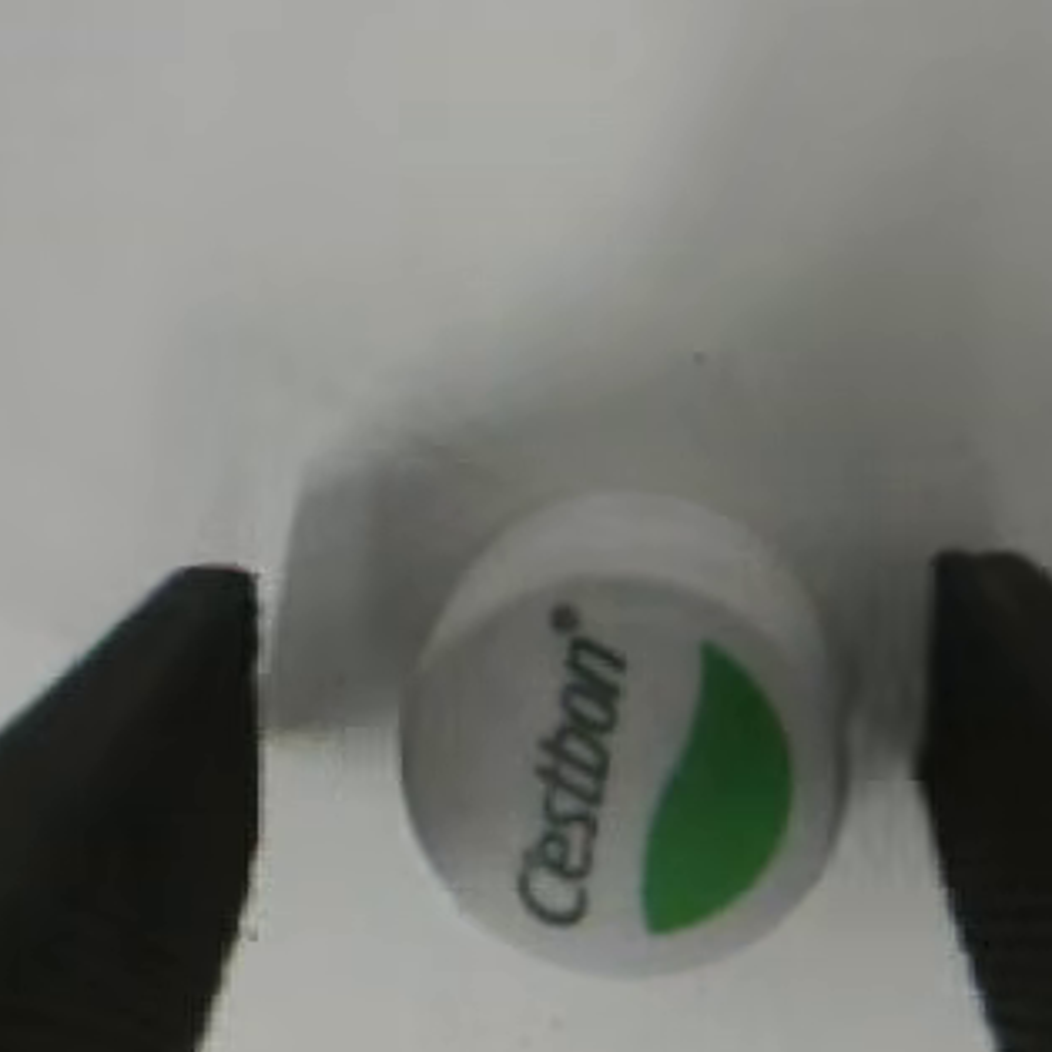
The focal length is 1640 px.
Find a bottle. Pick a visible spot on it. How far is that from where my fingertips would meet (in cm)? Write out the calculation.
Where the fingertips would meet: at (604, 689), depth ≈ 12.1 cm
Bottle: at (624, 705), depth ≈ 11.1 cm
Forward = object depth − fingertip depth = 11.1 − 12.1 = -1.0 cm
Right of the fingertips ≈ 0.1 cm
Down from the fingertips ≈ -0.1 cm
Total distance = √(forward² + right² + down²) = √((-1.0)² + 0.1² + (-0.1)²) = 1.0 cm
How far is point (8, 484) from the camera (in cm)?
12.3
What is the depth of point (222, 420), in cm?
12.0
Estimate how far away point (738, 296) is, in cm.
11.6
